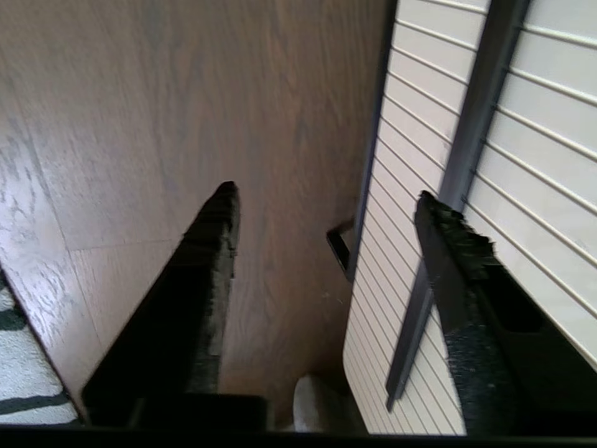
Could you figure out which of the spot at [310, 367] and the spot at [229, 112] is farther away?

The spot at [310, 367]

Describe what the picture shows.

An open black gripper is held over a brown wood floor beside a white panel with parallel ridges and a dark strip along it, with part of a patterned textile at the left edge.

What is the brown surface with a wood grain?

A wood floor

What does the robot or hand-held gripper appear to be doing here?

The open gripper seems to be reaching toward a dark strip on a ridged white panel, perhaps to grasp it.

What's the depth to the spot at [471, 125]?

9.3 inches

